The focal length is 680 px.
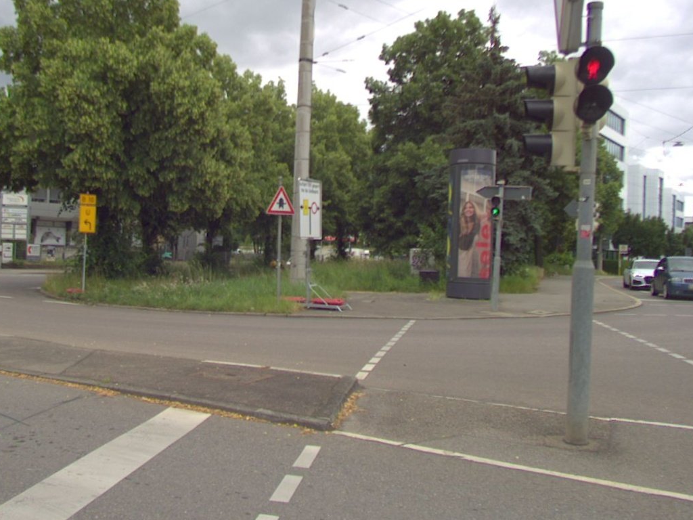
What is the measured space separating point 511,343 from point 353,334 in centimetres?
298

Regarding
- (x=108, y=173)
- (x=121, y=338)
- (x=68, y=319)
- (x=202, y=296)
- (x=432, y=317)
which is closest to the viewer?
(x=121, y=338)

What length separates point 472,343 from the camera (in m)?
12.5

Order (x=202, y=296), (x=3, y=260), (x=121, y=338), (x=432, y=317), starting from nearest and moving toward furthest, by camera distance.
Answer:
1. (x=121, y=338)
2. (x=432, y=317)
3. (x=202, y=296)
4. (x=3, y=260)

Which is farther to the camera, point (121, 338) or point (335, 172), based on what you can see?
point (335, 172)

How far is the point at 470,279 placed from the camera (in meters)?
22.8

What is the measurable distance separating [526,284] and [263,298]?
12456 millimetres

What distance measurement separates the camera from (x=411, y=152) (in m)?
37.8

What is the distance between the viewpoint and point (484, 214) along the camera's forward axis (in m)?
22.8

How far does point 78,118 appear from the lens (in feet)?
69.8

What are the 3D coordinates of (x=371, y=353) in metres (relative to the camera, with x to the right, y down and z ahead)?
(0.35, 1.41, 10.72)

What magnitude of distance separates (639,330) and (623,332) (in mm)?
1073

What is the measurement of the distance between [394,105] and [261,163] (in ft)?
28.7

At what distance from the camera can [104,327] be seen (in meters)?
13.7

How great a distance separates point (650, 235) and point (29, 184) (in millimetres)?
75424

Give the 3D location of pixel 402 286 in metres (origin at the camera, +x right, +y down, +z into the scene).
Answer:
(2.34, 1.10, 30.39)

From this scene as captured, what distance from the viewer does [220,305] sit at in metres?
18.4

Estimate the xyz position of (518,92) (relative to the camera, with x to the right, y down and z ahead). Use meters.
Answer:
(7.18, -6.99, 30.34)

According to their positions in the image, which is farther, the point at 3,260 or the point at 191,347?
the point at 3,260

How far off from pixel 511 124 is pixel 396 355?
2110cm

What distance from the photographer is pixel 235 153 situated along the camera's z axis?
27069mm

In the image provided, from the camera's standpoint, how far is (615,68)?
5490 millimetres

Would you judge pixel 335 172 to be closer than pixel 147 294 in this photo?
No
